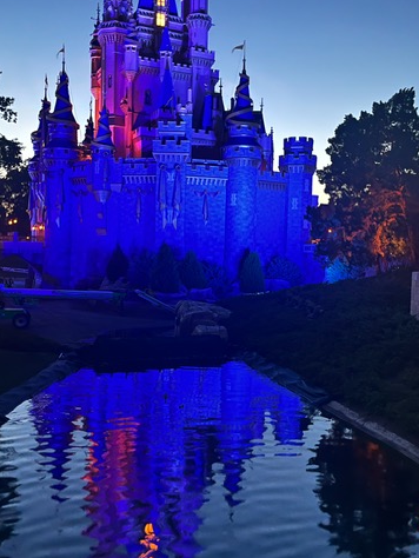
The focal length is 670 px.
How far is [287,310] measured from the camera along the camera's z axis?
37.0m

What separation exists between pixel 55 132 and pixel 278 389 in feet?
147

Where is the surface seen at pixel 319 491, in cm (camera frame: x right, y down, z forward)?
(201, 388, 1224)

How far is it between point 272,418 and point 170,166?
125 ft

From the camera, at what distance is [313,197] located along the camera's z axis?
2415 inches

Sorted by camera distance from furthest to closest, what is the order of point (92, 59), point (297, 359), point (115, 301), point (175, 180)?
point (92, 59) → point (175, 180) → point (115, 301) → point (297, 359)

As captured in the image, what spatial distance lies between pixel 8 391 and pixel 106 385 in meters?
3.82

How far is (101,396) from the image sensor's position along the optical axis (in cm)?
2048

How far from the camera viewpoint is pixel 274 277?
57563 mm

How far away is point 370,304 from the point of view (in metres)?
29.8

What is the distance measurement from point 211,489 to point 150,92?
55093 millimetres

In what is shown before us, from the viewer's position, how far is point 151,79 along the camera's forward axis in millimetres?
63106

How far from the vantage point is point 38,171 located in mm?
69232

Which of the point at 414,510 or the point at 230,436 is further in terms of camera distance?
the point at 230,436

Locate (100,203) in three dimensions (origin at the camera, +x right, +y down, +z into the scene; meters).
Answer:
(-9.14, -6.37, 56.21)

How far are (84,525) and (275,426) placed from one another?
7.85 m

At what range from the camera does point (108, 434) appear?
52.0 ft

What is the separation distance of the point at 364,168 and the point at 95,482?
32.7m

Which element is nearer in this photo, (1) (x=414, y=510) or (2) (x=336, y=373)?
(1) (x=414, y=510)

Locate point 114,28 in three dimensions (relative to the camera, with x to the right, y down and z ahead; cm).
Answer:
(-876, -2311, 6196)

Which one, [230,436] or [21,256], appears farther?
[21,256]

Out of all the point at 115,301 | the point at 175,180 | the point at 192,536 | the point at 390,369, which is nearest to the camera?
the point at 192,536

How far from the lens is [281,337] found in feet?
98.2
